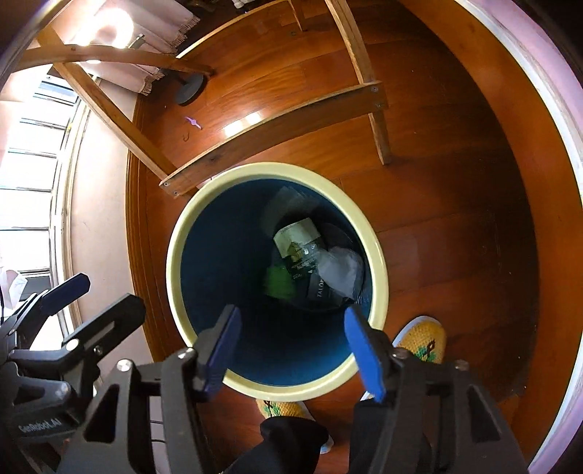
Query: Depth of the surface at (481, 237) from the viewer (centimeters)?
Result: About 31.3cm.
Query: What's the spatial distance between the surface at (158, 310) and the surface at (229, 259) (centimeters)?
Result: About 44.9cm.
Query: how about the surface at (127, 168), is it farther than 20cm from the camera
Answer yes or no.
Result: Yes.
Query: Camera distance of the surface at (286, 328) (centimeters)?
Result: About 35.7cm.
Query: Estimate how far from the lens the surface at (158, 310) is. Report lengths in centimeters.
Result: About 58.6cm.
